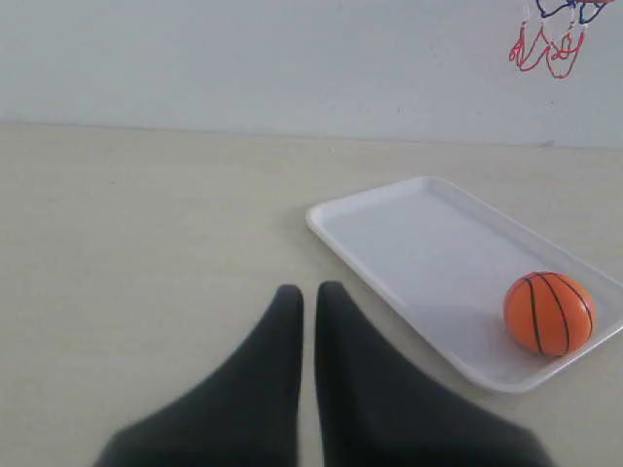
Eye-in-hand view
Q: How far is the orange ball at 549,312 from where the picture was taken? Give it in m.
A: The distance between the lens and the orange ball at 549,312 is 0.339 meters.
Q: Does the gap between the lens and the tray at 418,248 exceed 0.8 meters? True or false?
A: False.
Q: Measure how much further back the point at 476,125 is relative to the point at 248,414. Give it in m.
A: Along the optical axis, the point at 476,125 is offset behind the point at 248,414 by 0.638 meters.
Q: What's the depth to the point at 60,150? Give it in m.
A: The depth at the point at 60,150 is 0.619 meters.
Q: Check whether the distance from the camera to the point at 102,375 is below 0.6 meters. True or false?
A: True.
